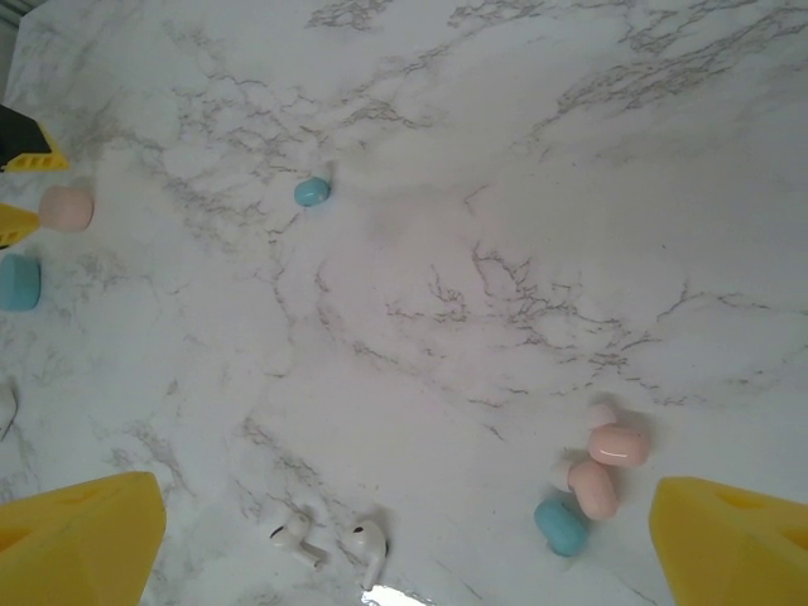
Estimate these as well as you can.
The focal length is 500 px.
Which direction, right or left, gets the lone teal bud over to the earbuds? right
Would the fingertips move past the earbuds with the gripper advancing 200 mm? yep
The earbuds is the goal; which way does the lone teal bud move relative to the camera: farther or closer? closer
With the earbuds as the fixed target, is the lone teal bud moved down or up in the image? down
